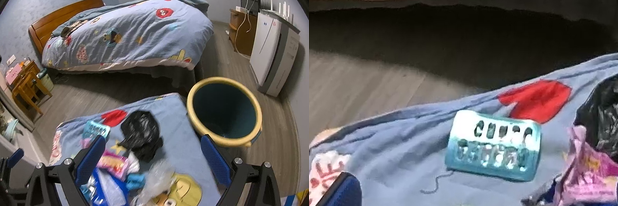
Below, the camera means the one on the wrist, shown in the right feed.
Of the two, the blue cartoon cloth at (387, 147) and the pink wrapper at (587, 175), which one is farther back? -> Looks like the blue cartoon cloth.
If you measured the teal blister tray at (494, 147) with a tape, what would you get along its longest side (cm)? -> 10.0 cm or so.
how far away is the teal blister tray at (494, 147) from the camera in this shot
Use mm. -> I'd estimate 337 mm.
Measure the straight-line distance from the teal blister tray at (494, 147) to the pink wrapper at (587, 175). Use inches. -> I get 5.2 in.
